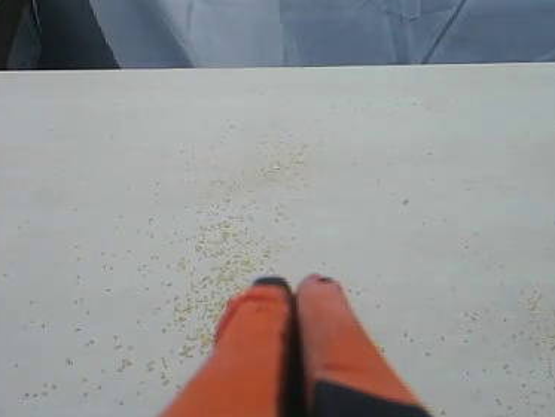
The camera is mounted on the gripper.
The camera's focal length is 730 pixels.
closer to viewer the spot at <334, 242> vs the spot at <134, 64> = the spot at <334, 242>
range the spot at <134, 64> to the spot at <5, 285> = 533 mm
camera range to the spot at <359, 240> = 475 mm
line length the spot at <359, 240> to the spot at <347, 252> = 15 mm
the spot at <334, 242> / the spot at <258, 261> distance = 51 mm
measured depth of the spot at <63, 255> = 479 mm
